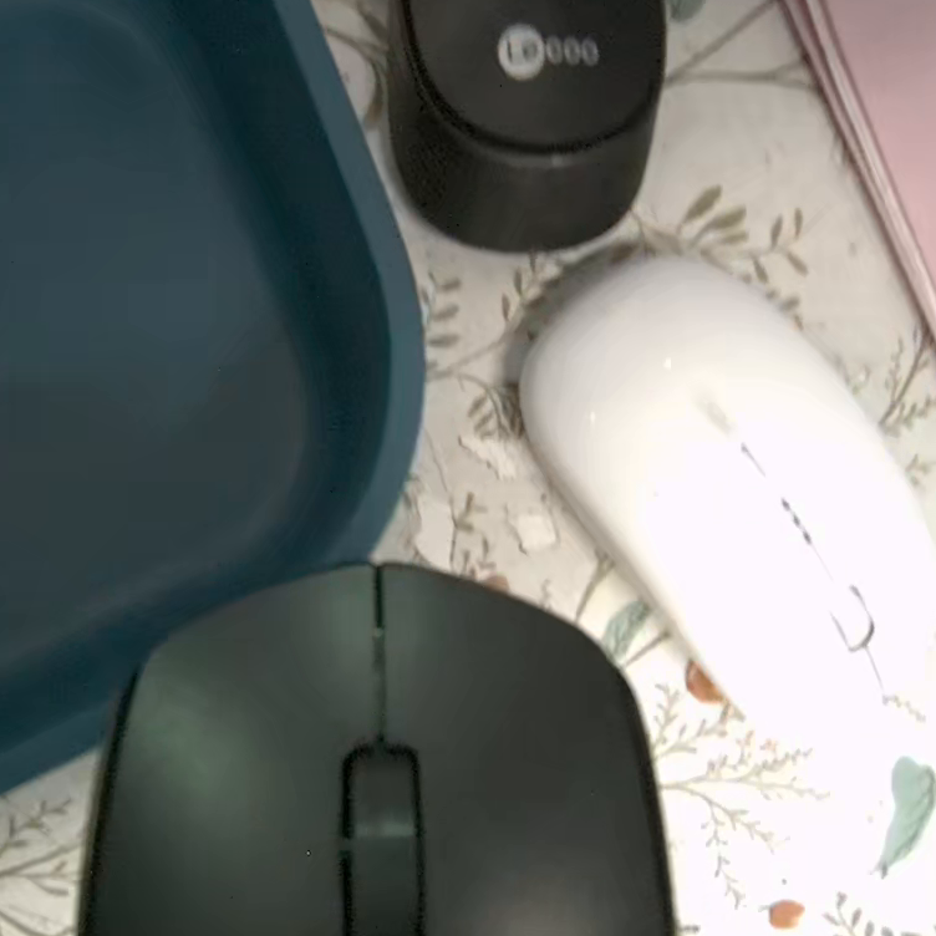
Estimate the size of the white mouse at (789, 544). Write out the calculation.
Real size ≈ 10.7 cm
Edge pixels: (585, 292), (904, 686)
Apparent size = √((904 − 585)² + (686 − 292)²) = 507 px
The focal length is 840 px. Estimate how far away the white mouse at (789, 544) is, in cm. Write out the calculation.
Depth = focal length × real size / apparent size = 840 × 10.7 / 507 = 17.7 cm
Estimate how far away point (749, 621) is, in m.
0.173
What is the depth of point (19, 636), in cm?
18.8
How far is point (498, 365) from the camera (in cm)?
19.8
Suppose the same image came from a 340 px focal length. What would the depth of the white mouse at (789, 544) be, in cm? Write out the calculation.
Depth = focal length × real size / apparent size = 340 × 10.7 / 507 = 7.2 cm
